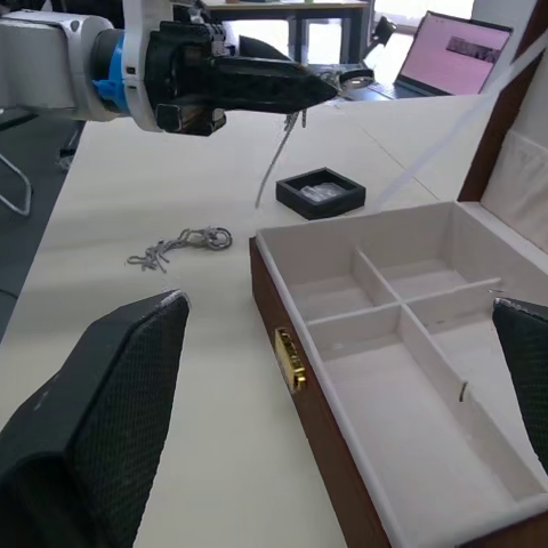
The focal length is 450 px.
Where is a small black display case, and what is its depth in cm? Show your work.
Location: (306, 193)
Opposite edges: (284, 205), (358, 184)
Size in the image = √((358 − 284)² + (205 − 184)²) = 77 px
Actual size ≈ 7.9 cm
Depth = focal length × actual size ÷ size in the image = 450 × 7.9 ÷ 77 = 46.2 cm
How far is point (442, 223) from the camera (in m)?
0.352
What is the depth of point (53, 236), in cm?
40.5
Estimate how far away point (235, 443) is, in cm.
24.2
